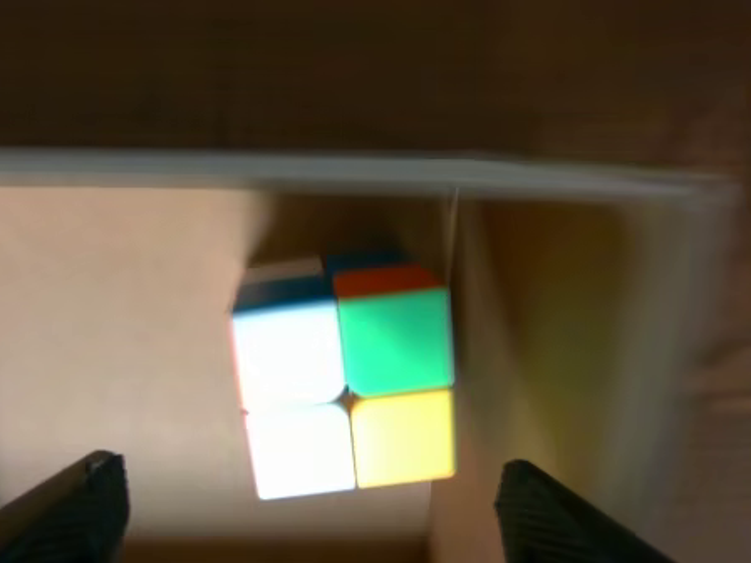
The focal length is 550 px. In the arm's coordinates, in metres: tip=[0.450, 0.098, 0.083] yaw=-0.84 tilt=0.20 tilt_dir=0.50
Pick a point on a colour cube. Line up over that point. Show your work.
Colour cube: at (341, 319)
Spot straight below the gripper: (301, 408)
Offset right in the picture ≈ 0.009 m
Offset up in the picture ≈ 0.022 m
Picture right, in the arm's axes = (cos(yaw), sin(yaw)) = (cos(-0.84), sin(-0.84)) = (0.667, -0.745)
Picture up, in the arm's axes = (-sin(yaw), cos(yaw)) = (0.745, 0.667)
Move = offset right × picture right + offset up × picture up = 0.009 × (0.667, -0.745) + 0.022 × (0.745, 0.667) = (0.022, 0.008) m
Goal = tip + move = (0.450, 0.098) + (0.022, 0.008) = (0.472, 0.106) m
Length of the move = √(0.022² + 0.008²) = 0.023 m
Lined up already (within 0.02 m)? 0.023 ≥ 0.02, so no
